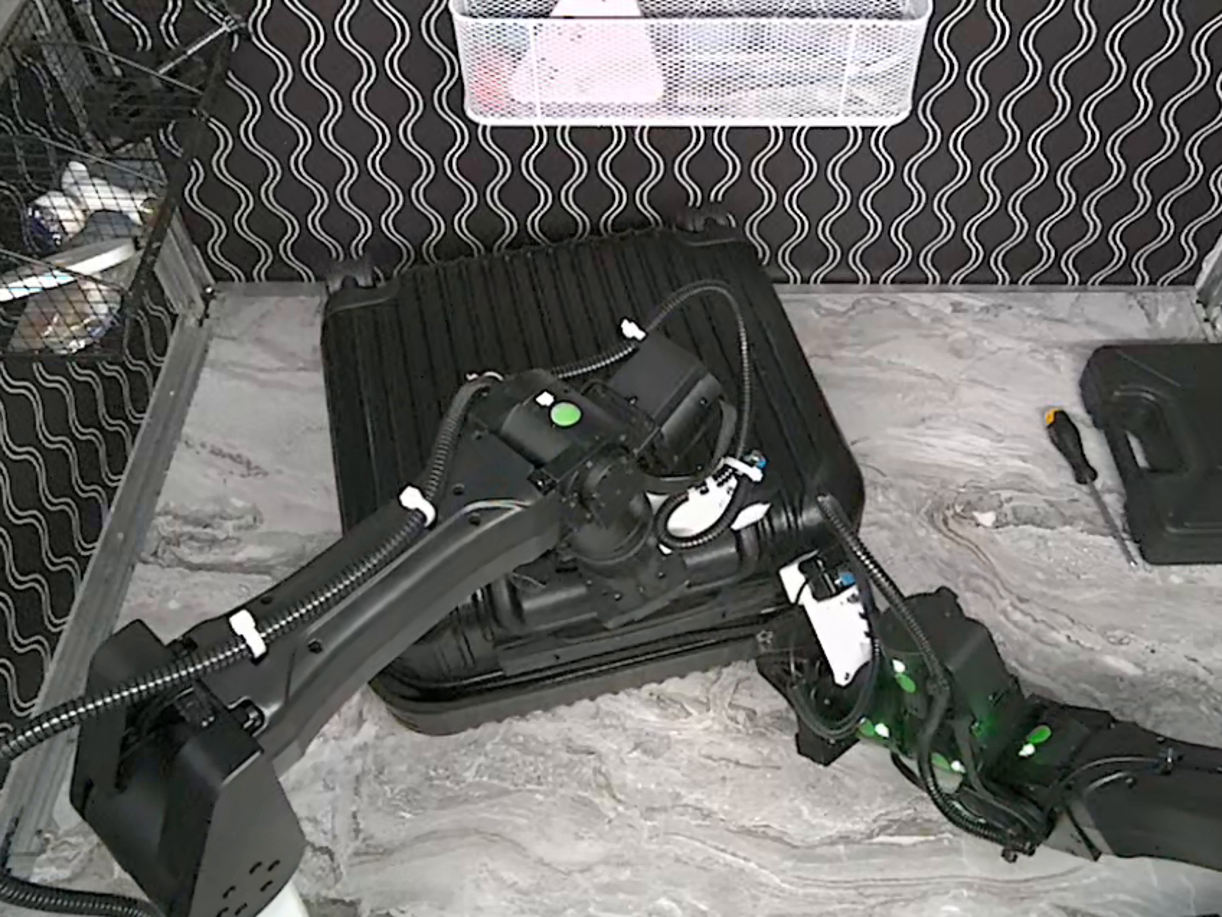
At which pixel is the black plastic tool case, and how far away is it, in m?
(1215, 450), 1.020 m
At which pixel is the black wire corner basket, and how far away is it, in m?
(29, 212), 0.856 m
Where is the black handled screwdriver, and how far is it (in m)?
(1067, 434), 1.077 m
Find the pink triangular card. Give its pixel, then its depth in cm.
(595, 49), 88.5 cm
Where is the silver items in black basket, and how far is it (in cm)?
(81, 235), 87.3 cm
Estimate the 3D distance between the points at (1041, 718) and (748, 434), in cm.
25.5
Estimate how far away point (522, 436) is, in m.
0.550
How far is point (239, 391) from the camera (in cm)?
114.3
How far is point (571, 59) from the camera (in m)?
0.889
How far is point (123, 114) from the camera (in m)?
0.941
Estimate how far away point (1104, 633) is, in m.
0.964
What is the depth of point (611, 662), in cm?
83.3
